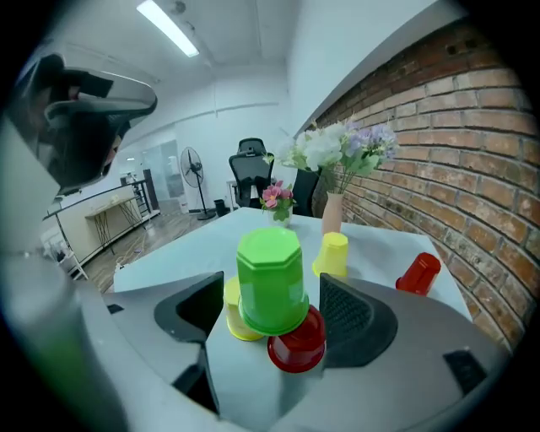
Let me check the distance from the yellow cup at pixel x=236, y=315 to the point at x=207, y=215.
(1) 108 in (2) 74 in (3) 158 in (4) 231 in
(1) 108 in
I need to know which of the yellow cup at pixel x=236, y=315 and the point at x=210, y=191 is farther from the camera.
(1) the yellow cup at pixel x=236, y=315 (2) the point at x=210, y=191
(2) the point at x=210, y=191
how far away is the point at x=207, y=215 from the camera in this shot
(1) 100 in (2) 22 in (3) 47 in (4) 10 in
(1) 100 in
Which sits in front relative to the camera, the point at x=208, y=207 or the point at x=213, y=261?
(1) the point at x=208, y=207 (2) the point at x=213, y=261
(2) the point at x=213, y=261
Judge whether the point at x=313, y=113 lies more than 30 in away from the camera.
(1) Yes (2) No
(1) Yes
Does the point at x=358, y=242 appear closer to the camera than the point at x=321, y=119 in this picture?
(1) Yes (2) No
(1) Yes
